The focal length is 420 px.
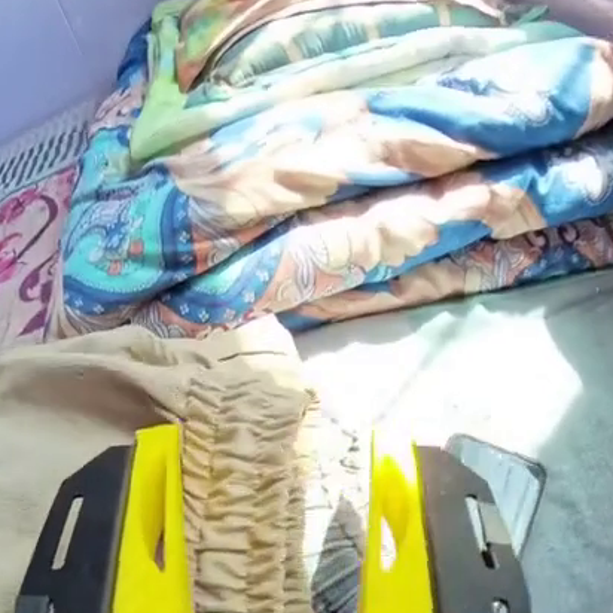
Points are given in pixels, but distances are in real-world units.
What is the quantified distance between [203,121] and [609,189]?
1.156 feet

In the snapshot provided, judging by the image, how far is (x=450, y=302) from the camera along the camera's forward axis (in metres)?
0.347

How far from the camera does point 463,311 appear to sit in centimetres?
33.8

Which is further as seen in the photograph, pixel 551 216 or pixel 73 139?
pixel 73 139

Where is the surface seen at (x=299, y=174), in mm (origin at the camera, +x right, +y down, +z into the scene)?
(-4, -97, 310)

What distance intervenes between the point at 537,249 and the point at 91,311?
0.373m

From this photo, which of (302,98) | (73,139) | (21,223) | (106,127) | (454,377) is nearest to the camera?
(454,377)

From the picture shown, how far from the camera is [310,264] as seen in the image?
312 millimetres

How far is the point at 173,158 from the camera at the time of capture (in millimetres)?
368

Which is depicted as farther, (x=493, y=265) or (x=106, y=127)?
(x=106, y=127)

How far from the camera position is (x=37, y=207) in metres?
0.633

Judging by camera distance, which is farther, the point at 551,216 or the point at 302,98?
the point at 302,98

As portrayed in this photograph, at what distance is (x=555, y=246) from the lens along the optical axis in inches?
13.38

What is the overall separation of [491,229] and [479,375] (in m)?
0.117

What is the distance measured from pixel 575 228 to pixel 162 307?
0.357 meters

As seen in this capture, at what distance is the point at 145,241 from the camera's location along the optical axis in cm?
31.6

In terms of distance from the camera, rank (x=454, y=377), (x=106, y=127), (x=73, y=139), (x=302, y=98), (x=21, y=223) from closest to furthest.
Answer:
1. (x=454, y=377)
2. (x=302, y=98)
3. (x=106, y=127)
4. (x=21, y=223)
5. (x=73, y=139)

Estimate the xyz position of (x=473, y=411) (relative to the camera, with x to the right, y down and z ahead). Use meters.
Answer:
(0.119, 0.068, 0.278)

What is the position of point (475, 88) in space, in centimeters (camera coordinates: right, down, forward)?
(13.8, -18.8, 32.4)

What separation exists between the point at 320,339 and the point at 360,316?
0.040 metres

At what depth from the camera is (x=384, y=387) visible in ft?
0.985

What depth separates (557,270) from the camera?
345 millimetres

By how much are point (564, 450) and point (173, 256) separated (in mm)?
312
